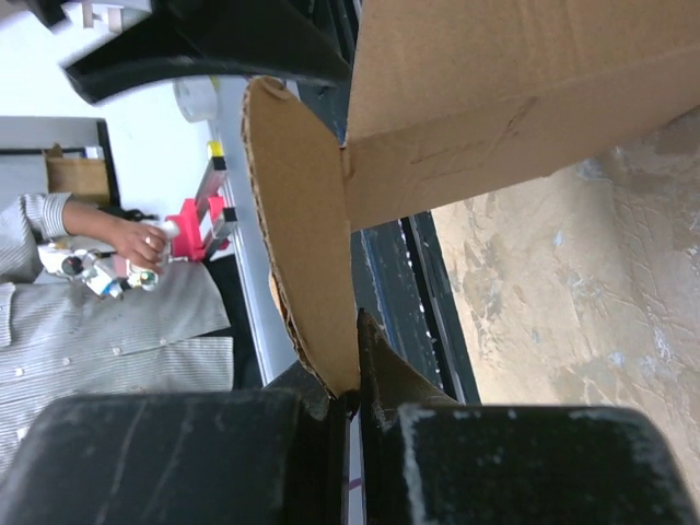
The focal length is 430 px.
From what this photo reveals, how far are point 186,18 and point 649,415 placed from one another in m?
0.307

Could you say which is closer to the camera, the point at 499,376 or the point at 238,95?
the point at 499,376

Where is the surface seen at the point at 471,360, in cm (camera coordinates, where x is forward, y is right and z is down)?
(35.0, 9.2, 7.4)

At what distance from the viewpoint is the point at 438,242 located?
0.363m

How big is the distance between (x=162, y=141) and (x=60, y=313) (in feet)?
1.951

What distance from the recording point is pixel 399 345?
1.412ft

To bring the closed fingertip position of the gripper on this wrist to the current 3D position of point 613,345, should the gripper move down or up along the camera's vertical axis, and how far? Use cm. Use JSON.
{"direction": "down", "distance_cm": 2.6}

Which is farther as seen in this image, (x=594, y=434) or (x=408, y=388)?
(x=408, y=388)

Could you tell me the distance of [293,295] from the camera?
0.256ft

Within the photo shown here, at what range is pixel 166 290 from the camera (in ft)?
3.305

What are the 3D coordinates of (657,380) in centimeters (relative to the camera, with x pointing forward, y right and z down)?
(22.6, 15.9, 5.9)

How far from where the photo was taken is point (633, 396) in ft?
0.783

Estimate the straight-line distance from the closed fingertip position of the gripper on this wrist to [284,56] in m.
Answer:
0.133

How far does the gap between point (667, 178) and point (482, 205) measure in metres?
0.122

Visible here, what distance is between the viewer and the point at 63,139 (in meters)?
1.235

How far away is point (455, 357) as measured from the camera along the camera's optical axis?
0.368m

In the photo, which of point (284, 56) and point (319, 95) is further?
point (319, 95)

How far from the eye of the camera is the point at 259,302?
821mm

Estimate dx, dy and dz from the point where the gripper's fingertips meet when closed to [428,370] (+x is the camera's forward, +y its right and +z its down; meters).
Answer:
(0.247, 0.065, 0.075)

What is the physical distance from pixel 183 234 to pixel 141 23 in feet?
3.232

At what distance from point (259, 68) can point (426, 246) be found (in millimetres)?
224

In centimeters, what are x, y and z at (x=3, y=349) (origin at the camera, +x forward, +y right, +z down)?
(75.2, -62.8, 14.2)

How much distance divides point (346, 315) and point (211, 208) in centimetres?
93.8

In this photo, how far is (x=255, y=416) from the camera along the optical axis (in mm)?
33

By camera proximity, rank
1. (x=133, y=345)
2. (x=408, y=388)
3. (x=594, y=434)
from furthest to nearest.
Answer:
(x=133, y=345), (x=408, y=388), (x=594, y=434)

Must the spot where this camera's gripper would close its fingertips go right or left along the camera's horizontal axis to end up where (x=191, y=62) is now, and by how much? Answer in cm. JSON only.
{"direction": "left", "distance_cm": 7.3}

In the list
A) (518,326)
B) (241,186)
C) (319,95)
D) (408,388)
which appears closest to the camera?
(408,388)
